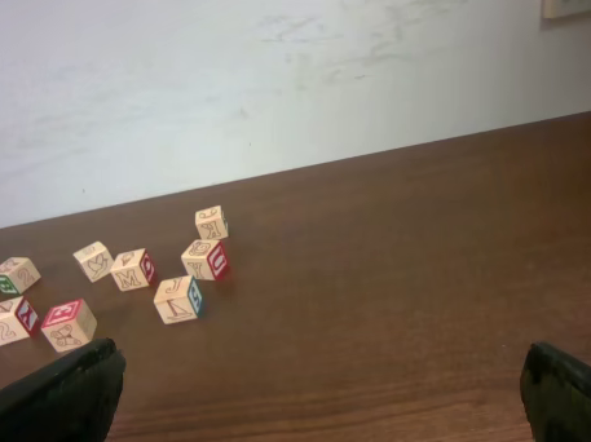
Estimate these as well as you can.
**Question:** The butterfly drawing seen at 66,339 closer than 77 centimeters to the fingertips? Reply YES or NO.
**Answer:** YES

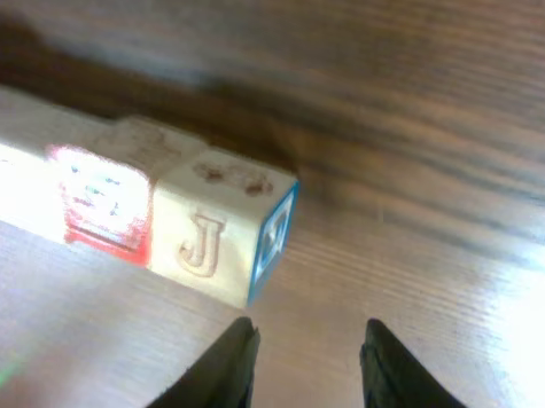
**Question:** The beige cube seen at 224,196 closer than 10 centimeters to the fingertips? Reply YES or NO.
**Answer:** YES

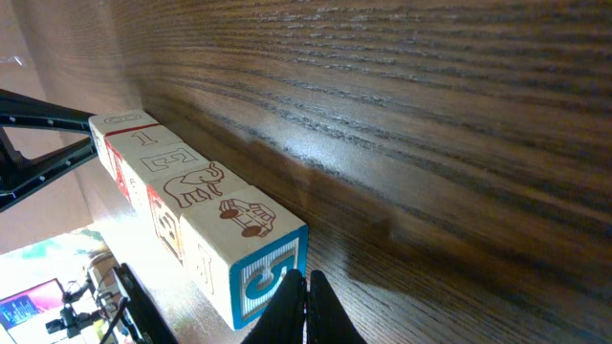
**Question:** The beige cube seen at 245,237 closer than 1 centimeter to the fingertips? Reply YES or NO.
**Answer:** NO

